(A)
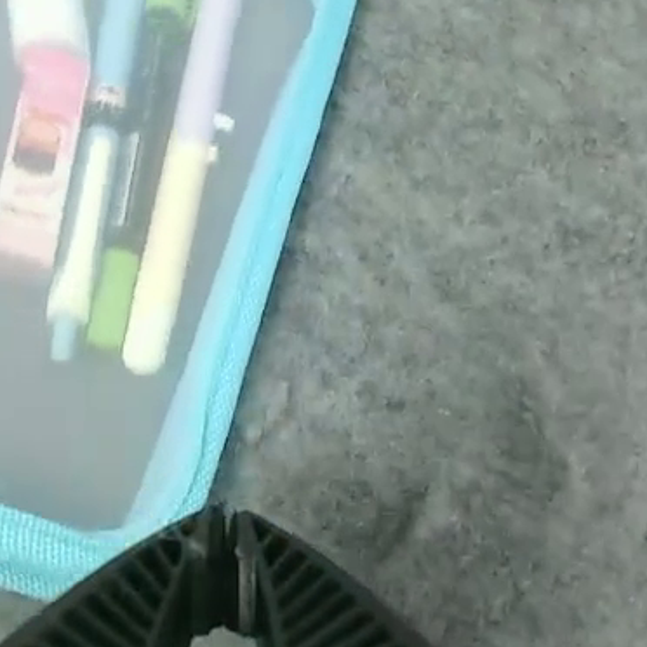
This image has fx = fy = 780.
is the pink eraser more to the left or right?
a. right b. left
b. left
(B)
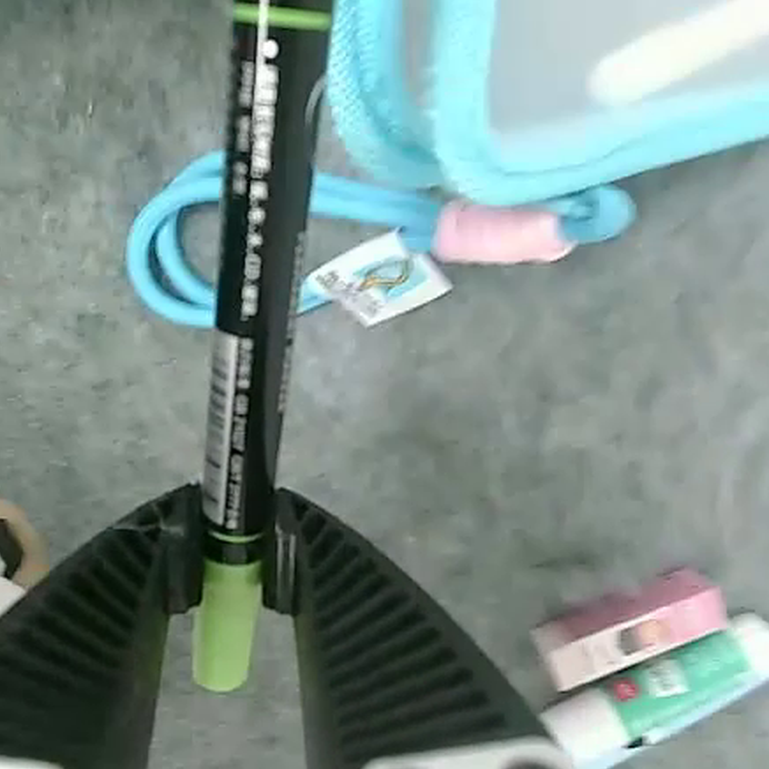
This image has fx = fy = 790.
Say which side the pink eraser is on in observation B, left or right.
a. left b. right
b. right
